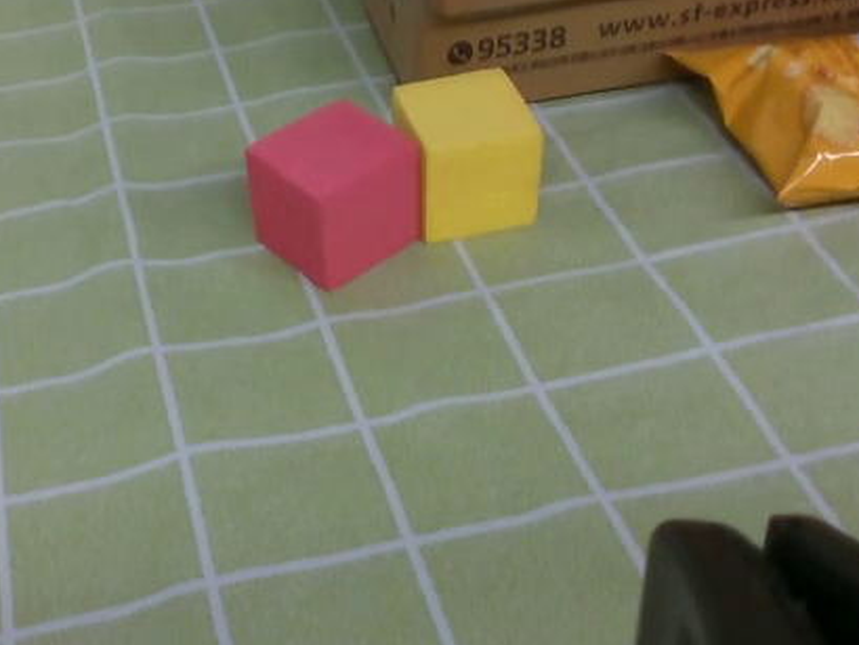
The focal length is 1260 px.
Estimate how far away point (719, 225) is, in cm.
40.0
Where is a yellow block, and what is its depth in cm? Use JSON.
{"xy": [473, 122], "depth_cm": 38.8}
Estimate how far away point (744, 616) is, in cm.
9.1
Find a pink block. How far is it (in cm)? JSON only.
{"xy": [332, 179], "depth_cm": 37.3}
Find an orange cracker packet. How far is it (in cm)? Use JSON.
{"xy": [824, 112], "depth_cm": 40.0}
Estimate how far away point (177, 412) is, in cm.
35.7
